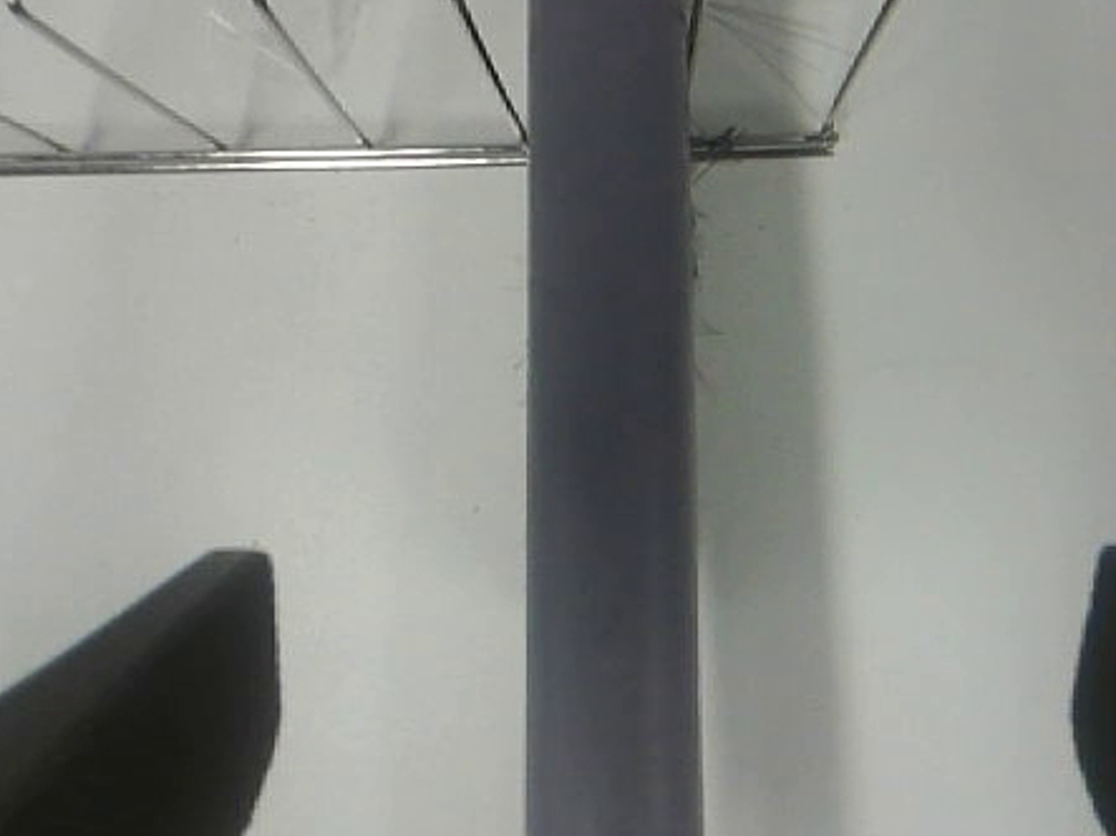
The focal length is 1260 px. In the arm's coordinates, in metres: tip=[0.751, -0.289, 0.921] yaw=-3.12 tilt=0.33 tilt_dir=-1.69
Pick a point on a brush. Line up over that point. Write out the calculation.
Brush: pixel (610, 504)
Where the gripper would land: (640, 479)
Offset right in the picture ≈ -0.005 m
Offset up in the picture ≈ -0.004 m
Picture right, in the arm's axes = (cos(yaw), sin(yaw)) = (cos(-3.12), sin(-3.12)) = (-1.000, -0.022)
Picture up, in the arm's axes = (-sin(yaw), cos(yaw)) = (0.022, -1.000)
Move = offset right × picture right + offset up × picture up = -0.005 × (-1.000, -0.022) + (-0.004) × (0.022, -1.000) = (0.005, 0.004) m
Target = tip + move = (0.751, -0.289) + (0.005, 0.004) = (0.756, -0.285) m
Length of the move = √(0.005² + 0.004²) = 0.006 m
Already lined up (within 0.02 m)? 0.006 < 0.02, so yes
